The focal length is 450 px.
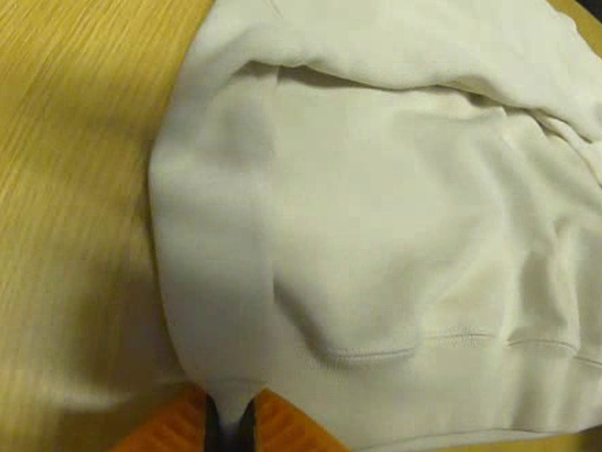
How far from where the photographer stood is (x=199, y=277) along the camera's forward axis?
0.152 meters

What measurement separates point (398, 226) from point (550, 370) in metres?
0.131

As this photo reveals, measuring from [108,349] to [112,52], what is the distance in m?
0.143

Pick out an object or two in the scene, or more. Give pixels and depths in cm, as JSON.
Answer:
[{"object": "cream sweatshirt", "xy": [390, 219], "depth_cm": 19.5}]

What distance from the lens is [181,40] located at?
18.4 centimetres

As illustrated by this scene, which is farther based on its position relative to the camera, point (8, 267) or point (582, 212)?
point (582, 212)

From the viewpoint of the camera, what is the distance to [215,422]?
0.397ft

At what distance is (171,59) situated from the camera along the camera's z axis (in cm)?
17.9

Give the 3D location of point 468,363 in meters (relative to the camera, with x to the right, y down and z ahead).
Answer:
(0.081, 0.073, 0.188)

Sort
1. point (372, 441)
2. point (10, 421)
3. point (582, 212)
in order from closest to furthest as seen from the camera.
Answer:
point (10, 421) < point (372, 441) < point (582, 212)

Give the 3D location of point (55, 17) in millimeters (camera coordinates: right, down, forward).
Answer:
(-112, -113, 161)

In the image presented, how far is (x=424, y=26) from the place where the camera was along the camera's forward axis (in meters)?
0.229

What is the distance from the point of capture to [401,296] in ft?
0.589

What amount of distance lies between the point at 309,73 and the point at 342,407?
17.3 cm

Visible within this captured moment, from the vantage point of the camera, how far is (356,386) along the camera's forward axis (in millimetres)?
165

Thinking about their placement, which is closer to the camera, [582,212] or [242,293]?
[242,293]

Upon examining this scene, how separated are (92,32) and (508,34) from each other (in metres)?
0.284

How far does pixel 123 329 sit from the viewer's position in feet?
0.470
